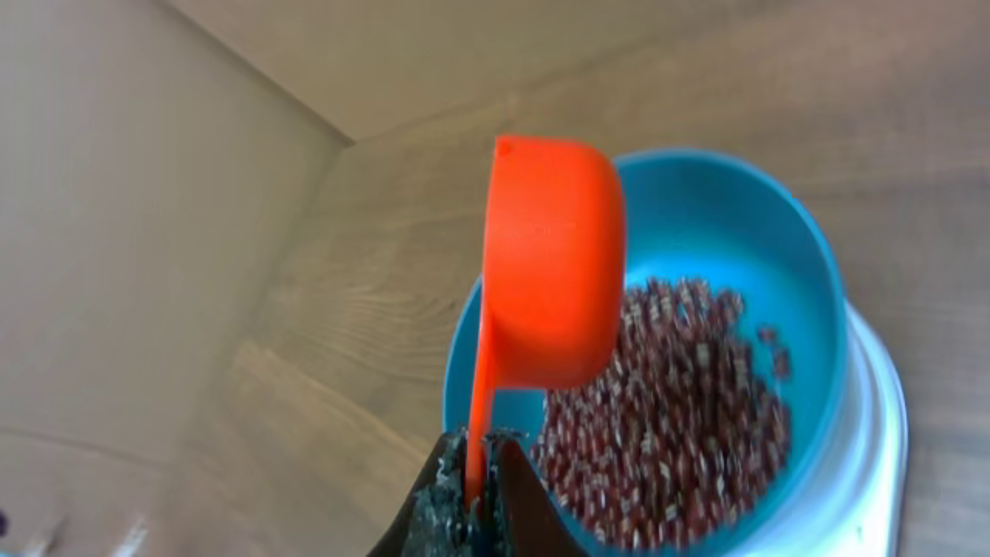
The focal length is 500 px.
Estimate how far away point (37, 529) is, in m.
0.717
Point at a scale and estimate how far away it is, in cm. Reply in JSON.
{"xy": [837, 519], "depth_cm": 17.7}
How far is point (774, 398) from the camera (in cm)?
19.4
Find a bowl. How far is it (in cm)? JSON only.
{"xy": [723, 229], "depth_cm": 22.1}
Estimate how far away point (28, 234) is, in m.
0.678
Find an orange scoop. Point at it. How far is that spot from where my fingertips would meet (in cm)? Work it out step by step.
Where the fingertips would meet: pixel (490, 460), depth: about 9.5 cm
Orange scoop: pixel (554, 217), depth: about 9.7 cm
Ahead = object depth - fingertip depth = 9.7 - 9.5 = 0.2 cm
Right of the fingertips: about 1.2 cm
Down from the fingertips: about -4.6 cm
Straight-line distance = sqrt(ahead^2 + right^2 + down^2) = sqrt(0.2^2 + 1.2^2 + (-4.6)^2) = 4.8 cm
